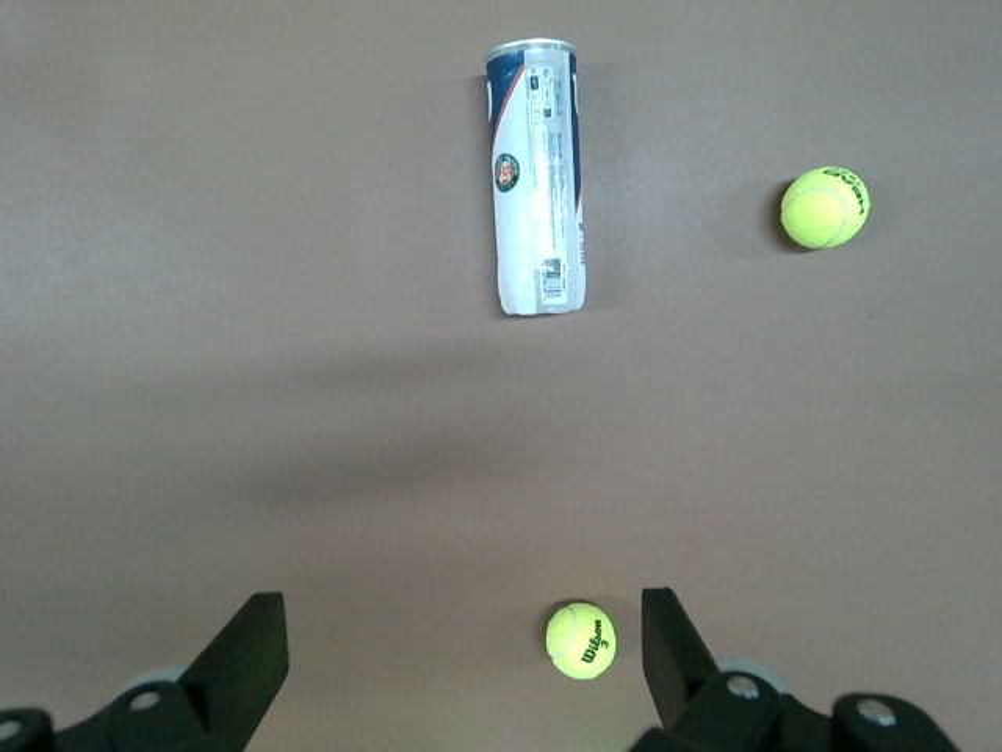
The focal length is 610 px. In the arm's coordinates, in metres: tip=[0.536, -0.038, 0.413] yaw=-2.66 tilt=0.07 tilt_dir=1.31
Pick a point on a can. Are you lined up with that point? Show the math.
Can: at (536, 176)
Spot straight below the gripper: (510, 366)
Offset right in the picture ≈ 0.023 m
Offset up in the picture ≈ 0.161 m
Picture right, in the arm's axes = (cos(yaw), sin(yaw)) = (cos(-2.66), sin(-2.66)) = (-0.886, -0.463)
Picture up, in the arm's axes = (-sin(yaw), cos(yaw)) = (0.463, -0.886)
Move = offset right * picture right + offset up * picture up = 0.023 * (-0.886, -0.463) + 0.161 * (0.463, -0.886) = (0.054, -0.153) m
New position = tip + move = (0.536, -0.038) + (0.054, -0.153) = (0.590, -0.191) m
Length of the move = sqrt(0.054^2 + (-0.153)^2) = 0.162 m
Lined up (within 0.02 m)? 0.162 >= 0.02, so no
